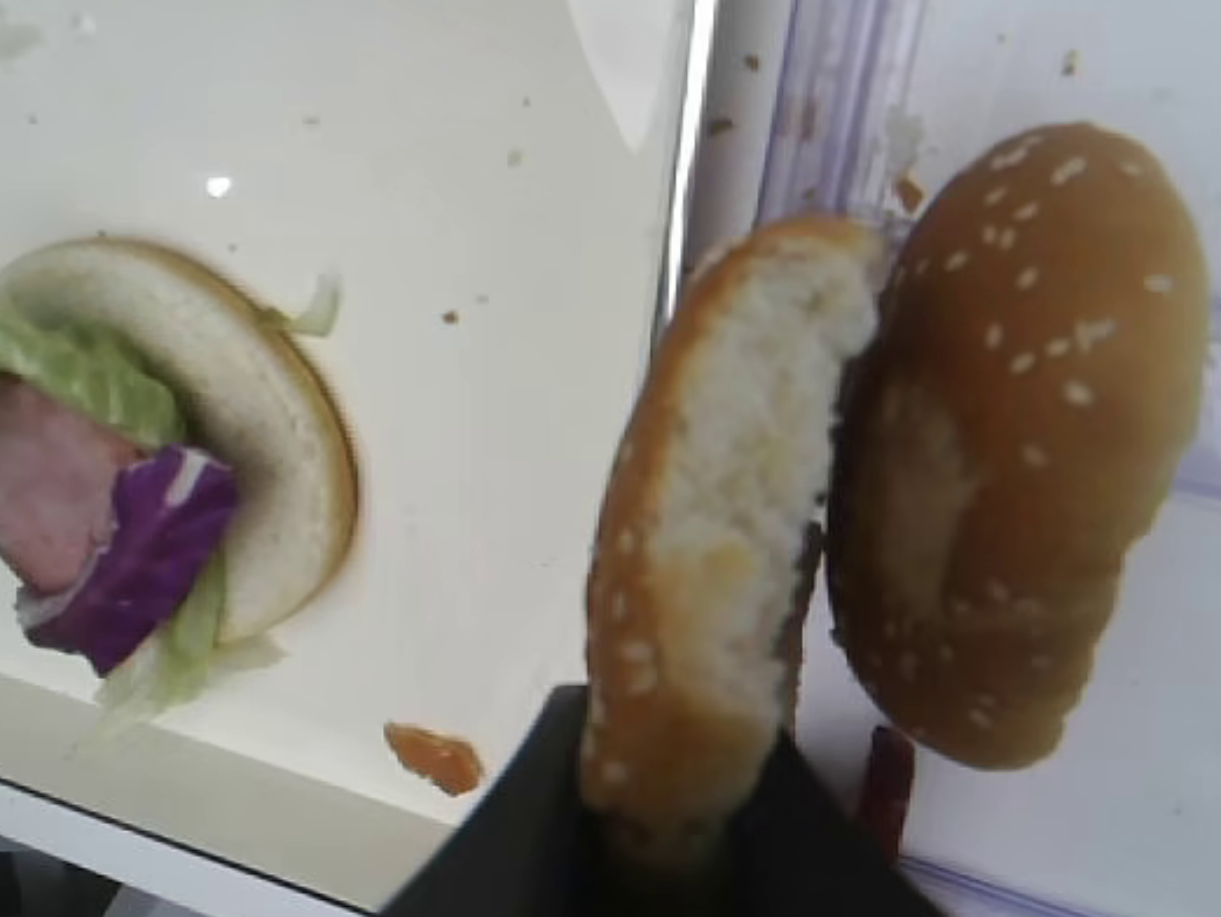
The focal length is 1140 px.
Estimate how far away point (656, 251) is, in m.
0.203
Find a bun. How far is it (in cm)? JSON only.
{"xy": [1018, 426], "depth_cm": 12.0}
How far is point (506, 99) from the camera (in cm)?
19.9
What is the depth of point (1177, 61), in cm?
16.8
